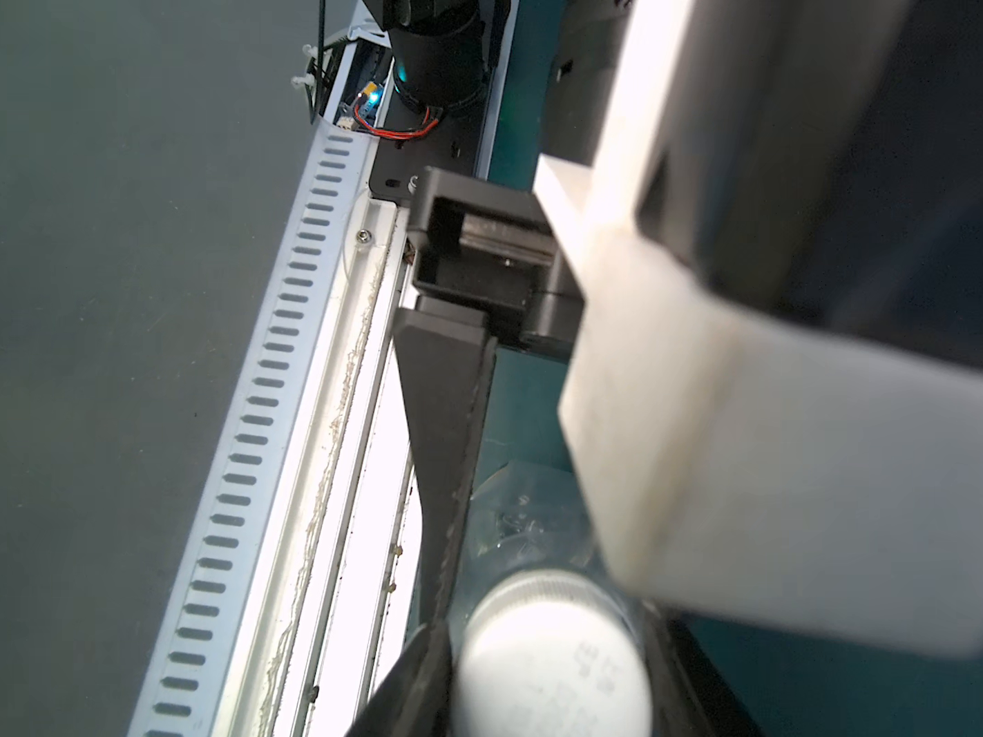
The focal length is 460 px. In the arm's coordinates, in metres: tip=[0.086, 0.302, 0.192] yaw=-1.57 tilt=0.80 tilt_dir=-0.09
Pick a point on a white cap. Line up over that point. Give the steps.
White cap: at (548, 697)
Going straight down, the gripper lands at: (541, 653)
Error right in the image: about 0.000 m
Error up in the image: about -0.006 m
Image right, in the arm's axes = (cos(yaw), sin(yaw)) = (cos(-1.57), sin(-1.57)) = (0.001, -1.000)
Image up, in the arm's axes = (-sin(yaw), cos(yaw)) = (1.000, 0.001)
Move = error right * image right + error up * image up = 0.000 * (0.001, -1.000) + (-0.006) * (1.000, 0.001) = (-0.006, 0.000) m
Goal = tip + move = (0.086, 0.302) + (-0.006, 0.000) = (0.080, 0.302) m
Length of the move = sqrt((-0.006)^2 + 0.000^2) = 0.006 m
Already lined up (within 0.02 m)? 0.006 < 0.02, so yes
